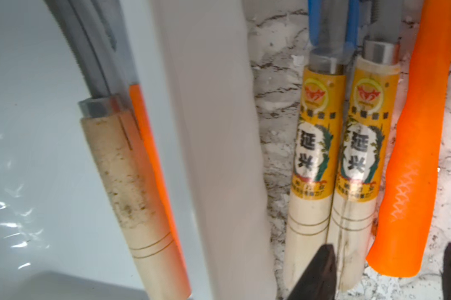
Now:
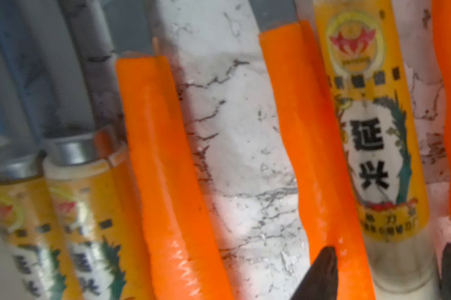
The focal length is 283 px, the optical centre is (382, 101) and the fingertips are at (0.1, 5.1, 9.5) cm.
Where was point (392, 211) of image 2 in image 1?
out of view
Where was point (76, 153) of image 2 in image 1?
[387, 55]
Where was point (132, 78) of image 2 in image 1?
[438, 5]
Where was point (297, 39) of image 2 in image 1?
out of view
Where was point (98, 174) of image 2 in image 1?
[394, 74]
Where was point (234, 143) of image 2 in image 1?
out of view
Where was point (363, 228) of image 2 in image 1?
out of view
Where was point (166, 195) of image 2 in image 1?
[433, 99]
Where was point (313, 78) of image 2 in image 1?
out of view
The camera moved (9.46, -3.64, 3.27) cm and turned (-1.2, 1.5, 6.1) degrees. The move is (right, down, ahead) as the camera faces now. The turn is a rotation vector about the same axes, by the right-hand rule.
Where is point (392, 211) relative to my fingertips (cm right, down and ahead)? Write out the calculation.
In image 1: out of view, so can't triangulate
Estimated depth ≈ 7.6 cm
Right of the camera ≈ 0.3 cm
Down from the camera ≈ 2.8 cm
From the fingertips = (right, down, depth) − fingertips = (0.3, 2.8, 7.6) − (0.1, 5.1, 9.5) = (0.2, -2.3, -1.9) cm
Would closing now pinch that exact spot? no
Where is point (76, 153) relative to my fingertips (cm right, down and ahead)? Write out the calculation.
In image 1: (387, 55)
Lens distortion: small
With the camera's turn undone = (387, 55) rotated by (1.2, -1.5, -6.1) degrees = (374, 49)
Disparity in x = 374 − 76 = 298 px
Pixels from centre = 374 − 382 = -8 px
Depth = (focal length × move right − pixels from centre × move ahead) / disparity = (283 × 9.46 − (-8) × 3.27) / 298 = (2677.18 − (-26.16)) / 298 = 2703.34 / 298 = 9.1 cm
Right of the camera = (x − centre x) × depth / focal length = (76 − 382) × 9.1 / 283 = -9.8 cm
Down from the camera = (y − centre y) × depth / focal length = (153 − 101) × 9.1 / 283 = 1.7 cm
From the fingertips = (right, down, depth) − fingertips = (-9.8, 1.7, 9.1) − (0.1, 5.1, 9.5) = (-9.9, -3.4, -0.4) cm
Would closing now pinch that exact spot? no
